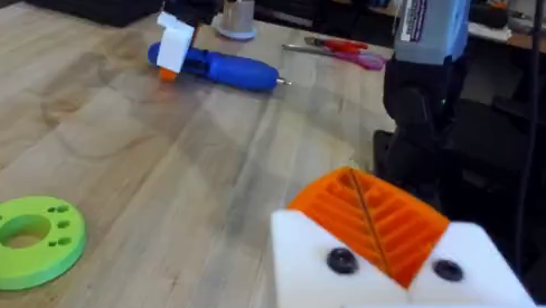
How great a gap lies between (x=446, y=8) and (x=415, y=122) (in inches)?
4.15

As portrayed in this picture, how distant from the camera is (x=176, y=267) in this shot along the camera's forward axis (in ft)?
1.110

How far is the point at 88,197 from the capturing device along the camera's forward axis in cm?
38.6

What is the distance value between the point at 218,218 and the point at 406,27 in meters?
0.253

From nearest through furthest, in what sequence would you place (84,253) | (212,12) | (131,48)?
(84,253) → (212,12) → (131,48)

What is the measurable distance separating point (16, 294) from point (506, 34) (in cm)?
167.7

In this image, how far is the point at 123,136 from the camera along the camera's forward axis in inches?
18.86

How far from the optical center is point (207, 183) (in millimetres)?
434

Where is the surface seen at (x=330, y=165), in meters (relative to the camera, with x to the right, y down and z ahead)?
(0.070, 0.014, 0.502)

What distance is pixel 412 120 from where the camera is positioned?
408 mm

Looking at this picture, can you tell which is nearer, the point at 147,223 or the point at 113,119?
the point at 147,223

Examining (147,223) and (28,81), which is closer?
(147,223)

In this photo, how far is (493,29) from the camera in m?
1.529

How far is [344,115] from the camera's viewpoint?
0.612m

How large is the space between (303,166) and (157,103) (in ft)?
0.730

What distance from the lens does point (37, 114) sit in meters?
0.484

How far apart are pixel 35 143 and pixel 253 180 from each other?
0.245 meters

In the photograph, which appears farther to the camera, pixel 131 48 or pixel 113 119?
pixel 131 48

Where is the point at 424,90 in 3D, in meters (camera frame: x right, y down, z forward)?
(0.146, -0.062, 0.404)

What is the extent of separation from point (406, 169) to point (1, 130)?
450mm

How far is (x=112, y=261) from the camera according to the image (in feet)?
1.089

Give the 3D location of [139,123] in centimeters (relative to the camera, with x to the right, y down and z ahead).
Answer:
(-16.8, -3.8, 50.5)

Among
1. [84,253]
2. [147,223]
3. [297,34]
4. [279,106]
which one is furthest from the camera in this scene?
[297,34]
